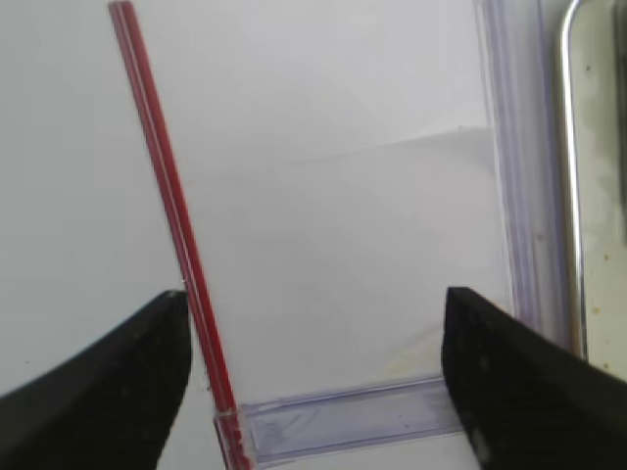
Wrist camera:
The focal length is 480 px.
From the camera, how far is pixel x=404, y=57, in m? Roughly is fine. 0.22 m.
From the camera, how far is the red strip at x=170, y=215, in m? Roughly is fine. 0.24 m.
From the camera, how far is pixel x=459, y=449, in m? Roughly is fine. 0.27 m.
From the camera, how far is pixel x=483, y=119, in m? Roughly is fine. 0.23 m.
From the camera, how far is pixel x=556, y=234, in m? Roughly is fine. 0.24 m.
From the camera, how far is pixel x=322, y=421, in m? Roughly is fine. 0.27 m.
